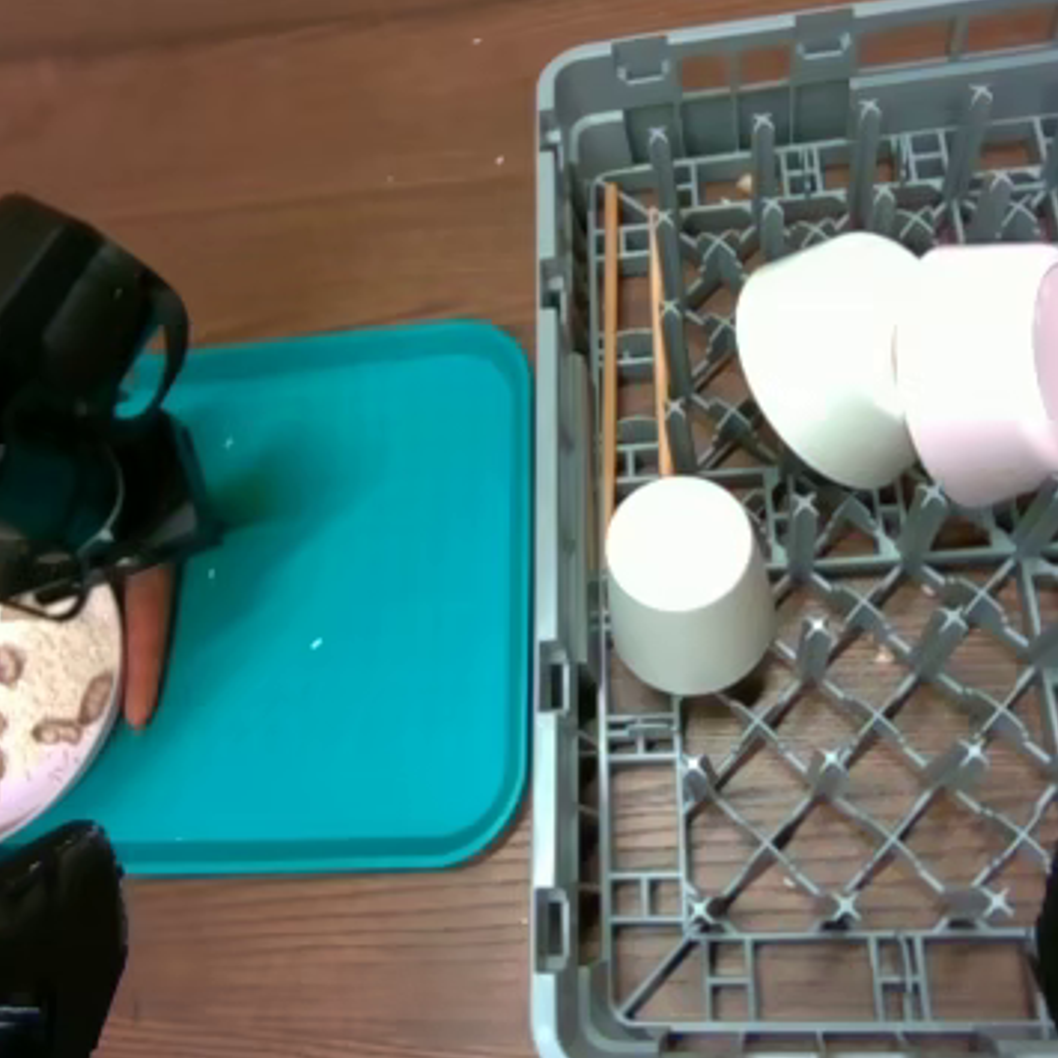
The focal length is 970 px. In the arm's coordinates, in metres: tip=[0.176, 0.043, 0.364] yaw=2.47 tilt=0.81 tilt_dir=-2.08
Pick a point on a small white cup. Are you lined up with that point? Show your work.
Small white cup: at (689, 591)
Going straight down, the gripper lands at: (712, 891)
Gap right in the picture ~ -0.001 m
Gap up in the picture ~ 0.105 m
Picture right, in the arm's axes = (cos(yaw), sin(yaw)) = (cos(2.47), sin(2.47)) = (-0.783, 0.622)
Picture up, in the arm's axes = (-sin(yaw), cos(yaw)) = (-0.622, -0.783)
Move = gap right * picture right + gap up * picture up = -0.001 * (-0.783, 0.622) + 0.105 * (-0.622, -0.783) = (-0.065, -0.083) m
Target = tip + move = (0.176, 0.043) + (-0.065, -0.083) = (0.111, -0.040) m
Length of the move = sqrt((-0.065)**2 + (-0.083)**2) = 0.105 m
Lined up (within 0.02 m)? 0.105 >= 0.02, so no
